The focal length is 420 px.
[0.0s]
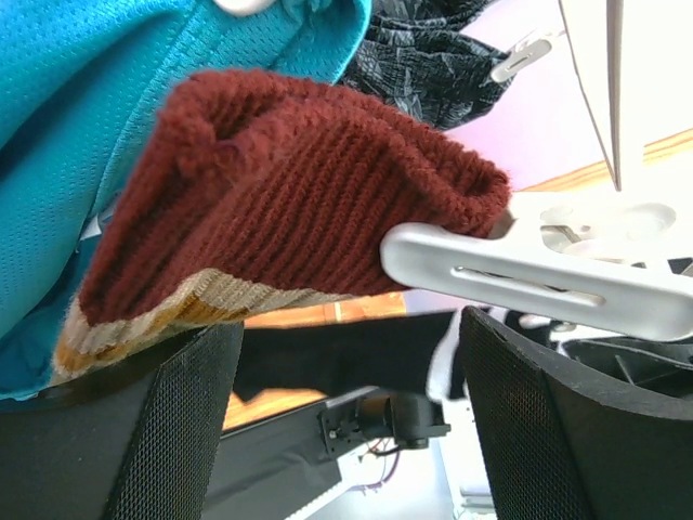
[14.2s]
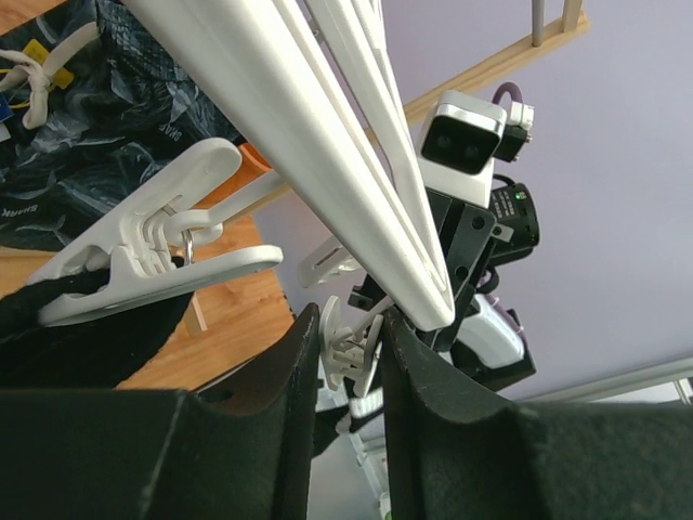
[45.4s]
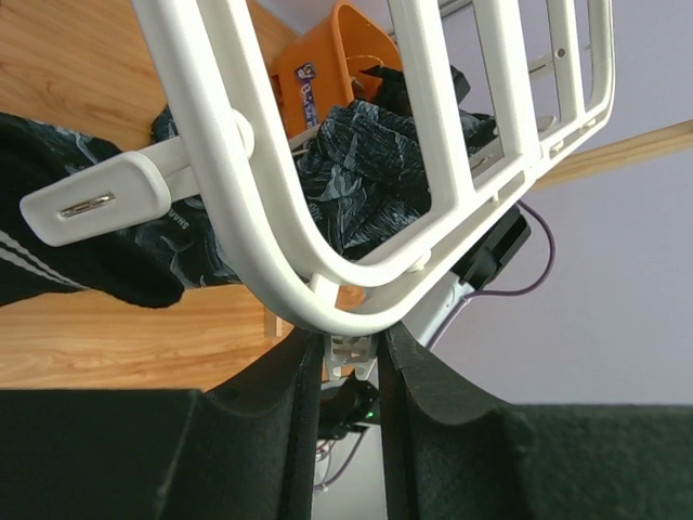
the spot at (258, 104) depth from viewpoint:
89 mm
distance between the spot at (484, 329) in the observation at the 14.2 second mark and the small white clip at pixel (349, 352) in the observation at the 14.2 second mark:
306 mm
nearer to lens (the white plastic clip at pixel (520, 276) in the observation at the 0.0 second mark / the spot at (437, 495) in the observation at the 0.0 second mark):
The white plastic clip at pixel (520, 276) in the observation at the 0.0 second mark
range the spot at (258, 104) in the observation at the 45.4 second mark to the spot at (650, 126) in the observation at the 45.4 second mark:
796 mm
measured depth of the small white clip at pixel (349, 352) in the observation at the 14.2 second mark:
150 mm
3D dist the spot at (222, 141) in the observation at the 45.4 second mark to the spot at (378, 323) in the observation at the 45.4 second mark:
64 mm
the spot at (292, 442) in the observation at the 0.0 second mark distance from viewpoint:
562 mm
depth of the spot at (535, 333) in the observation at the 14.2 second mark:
755 mm
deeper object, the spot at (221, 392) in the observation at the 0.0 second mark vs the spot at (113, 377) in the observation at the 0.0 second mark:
The spot at (221, 392) in the observation at the 0.0 second mark
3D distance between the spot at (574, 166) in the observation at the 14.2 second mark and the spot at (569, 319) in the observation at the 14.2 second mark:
262 mm
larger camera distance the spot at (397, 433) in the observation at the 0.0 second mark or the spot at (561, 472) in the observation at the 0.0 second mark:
The spot at (397, 433) in the observation at the 0.0 second mark
